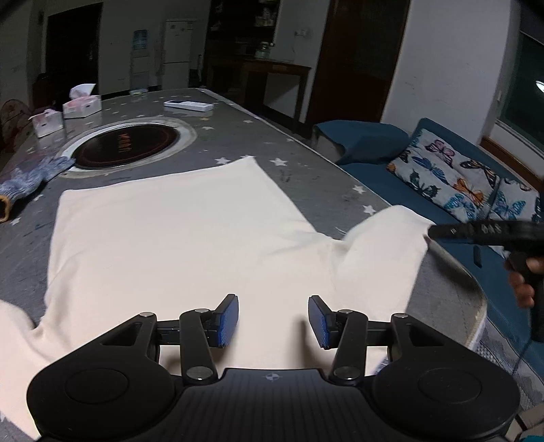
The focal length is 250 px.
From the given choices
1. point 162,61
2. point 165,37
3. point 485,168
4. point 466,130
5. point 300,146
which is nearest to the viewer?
point 300,146

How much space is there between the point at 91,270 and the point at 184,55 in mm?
4613

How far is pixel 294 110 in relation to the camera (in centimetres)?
250.1

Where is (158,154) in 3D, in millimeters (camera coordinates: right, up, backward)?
(-195, 143, -380)

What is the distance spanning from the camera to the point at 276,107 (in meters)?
2.747

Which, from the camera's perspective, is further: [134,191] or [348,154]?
[348,154]

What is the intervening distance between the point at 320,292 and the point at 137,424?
18.4 cm

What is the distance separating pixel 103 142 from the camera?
414 mm

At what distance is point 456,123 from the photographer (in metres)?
1.219

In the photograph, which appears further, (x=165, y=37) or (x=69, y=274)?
(x=165, y=37)

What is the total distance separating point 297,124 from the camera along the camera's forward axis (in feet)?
8.273

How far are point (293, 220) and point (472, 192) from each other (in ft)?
4.530

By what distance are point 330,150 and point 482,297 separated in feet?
3.600

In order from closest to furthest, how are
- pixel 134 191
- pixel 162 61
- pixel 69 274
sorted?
pixel 69 274, pixel 134 191, pixel 162 61

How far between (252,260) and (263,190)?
0.370 ft

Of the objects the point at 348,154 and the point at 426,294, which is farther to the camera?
the point at 348,154

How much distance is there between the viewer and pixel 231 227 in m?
0.254

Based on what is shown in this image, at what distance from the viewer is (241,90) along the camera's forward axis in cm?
195.0

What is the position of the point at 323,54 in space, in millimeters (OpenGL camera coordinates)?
(469, 1749, -1889)

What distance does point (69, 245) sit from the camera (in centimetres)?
19.5

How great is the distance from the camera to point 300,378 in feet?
0.197

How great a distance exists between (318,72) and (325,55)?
0.629 ft

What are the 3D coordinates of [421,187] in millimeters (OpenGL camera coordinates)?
(791, 279, -1163)
